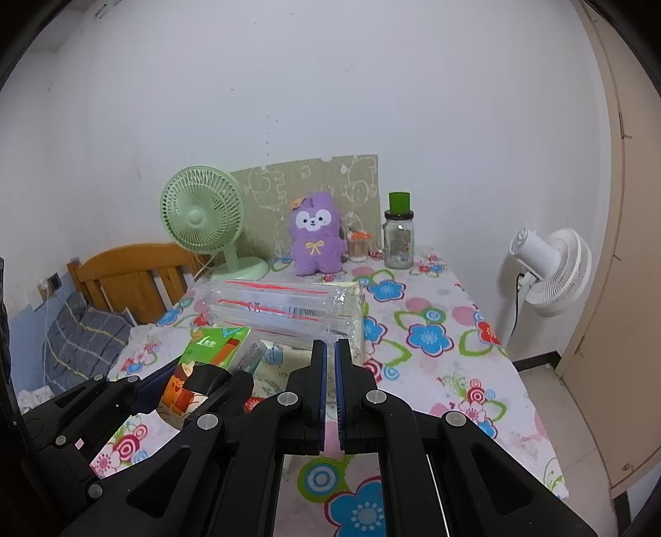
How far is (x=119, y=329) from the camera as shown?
76.8cm

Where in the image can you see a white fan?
[550, 269]

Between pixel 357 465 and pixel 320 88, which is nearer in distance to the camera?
pixel 357 465

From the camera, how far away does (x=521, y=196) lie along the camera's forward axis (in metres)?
0.62

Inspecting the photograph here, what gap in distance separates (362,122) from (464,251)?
502 millimetres

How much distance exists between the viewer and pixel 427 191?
2.152 feet

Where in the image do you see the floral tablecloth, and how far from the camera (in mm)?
(434, 331), 405 mm

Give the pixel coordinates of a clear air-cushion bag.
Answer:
[285, 308]

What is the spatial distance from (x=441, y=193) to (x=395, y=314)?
424mm

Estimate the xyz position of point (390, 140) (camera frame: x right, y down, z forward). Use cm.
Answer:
(16.8, -38.6, 59.8)

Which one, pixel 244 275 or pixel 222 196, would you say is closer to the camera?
pixel 222 196

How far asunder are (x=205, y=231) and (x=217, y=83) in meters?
0.47

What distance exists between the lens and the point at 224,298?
0.15m

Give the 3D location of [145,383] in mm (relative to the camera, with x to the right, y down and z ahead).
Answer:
(-99, 55, 103)

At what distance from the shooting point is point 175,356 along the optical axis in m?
0.40

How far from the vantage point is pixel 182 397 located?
0.11 meters

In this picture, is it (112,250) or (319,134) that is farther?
(112,250)

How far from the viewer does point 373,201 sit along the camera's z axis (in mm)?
685

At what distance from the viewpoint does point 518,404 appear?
0.791 ft

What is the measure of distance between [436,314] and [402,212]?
255 millimetres
